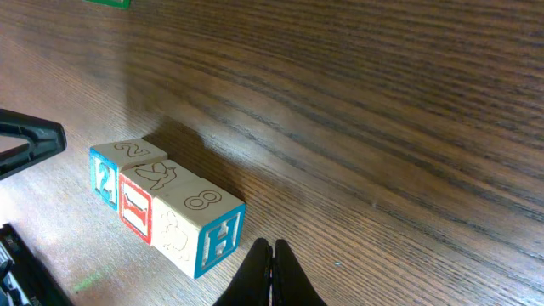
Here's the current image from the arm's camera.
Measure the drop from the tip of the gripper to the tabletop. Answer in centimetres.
2.8 cm
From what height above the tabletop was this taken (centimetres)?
9.8 cm
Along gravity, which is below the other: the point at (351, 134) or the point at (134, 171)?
the point at (351, 134)
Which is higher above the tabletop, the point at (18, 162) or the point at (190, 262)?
the point at (18, 162)
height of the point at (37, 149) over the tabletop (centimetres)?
4.9 cm
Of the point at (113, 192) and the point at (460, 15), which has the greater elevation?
the point at (113, 192)
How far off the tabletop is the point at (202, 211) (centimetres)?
2.1 cm
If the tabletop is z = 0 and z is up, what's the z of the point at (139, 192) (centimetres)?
3.0 cm
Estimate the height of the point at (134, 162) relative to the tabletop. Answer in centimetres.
2.1 cm
